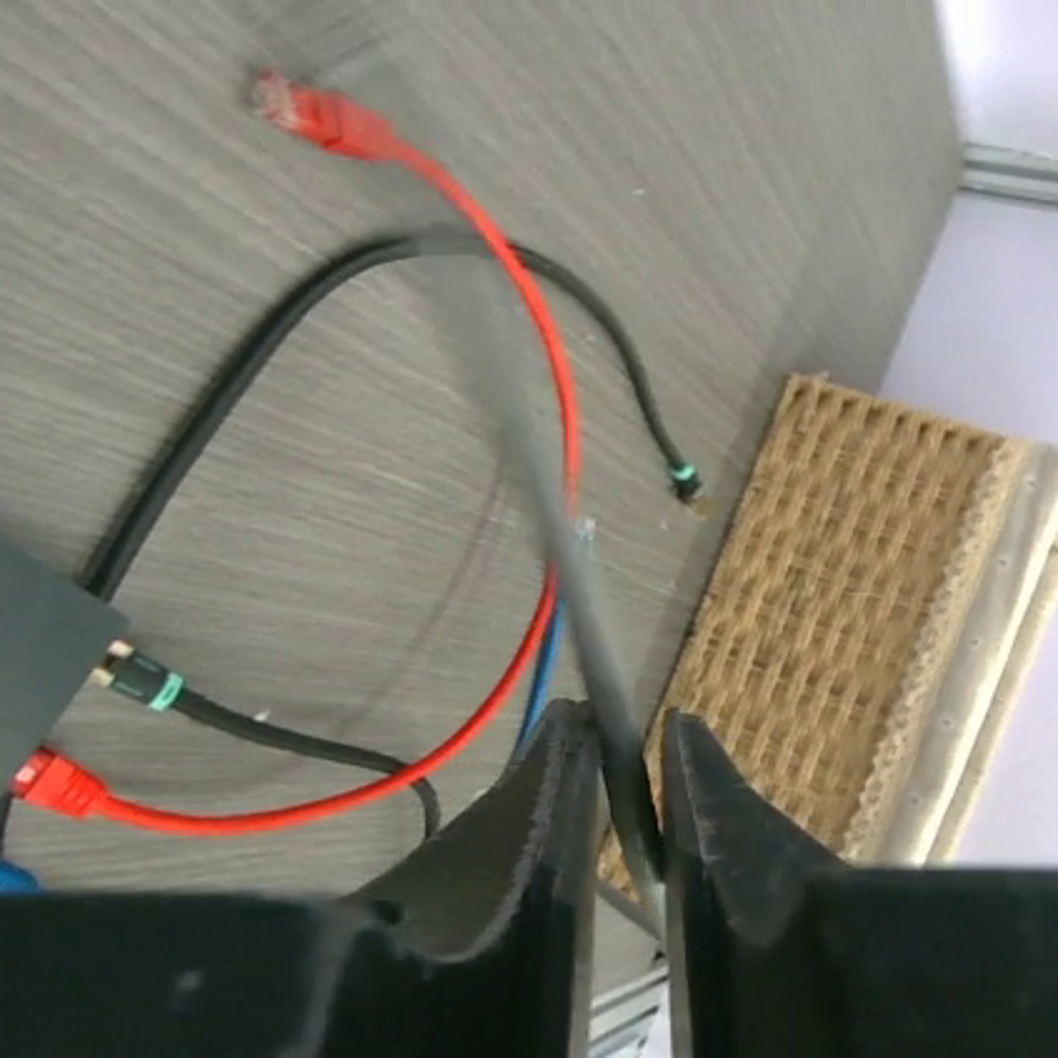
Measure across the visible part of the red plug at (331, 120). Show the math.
Actual span ≈ 3.9 cm
Endpoints: (257, 85), (390, 148)
Span in pixels = √((390 − 257)² + (148 − 85)²) = 147 px
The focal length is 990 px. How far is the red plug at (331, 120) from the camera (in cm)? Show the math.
Distance from the camera = focal length × actual span / span in pixels = 990 × 3.9 / 147 = 26.3 cm
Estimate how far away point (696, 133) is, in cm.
43.5
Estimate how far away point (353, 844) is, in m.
0.396
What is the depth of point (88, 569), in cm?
25.6
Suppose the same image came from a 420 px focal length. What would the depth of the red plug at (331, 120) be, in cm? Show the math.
Distance from the camera = focal length × actual span / span in pixels = 420 × 3.9 / 147 = 11.1 cm
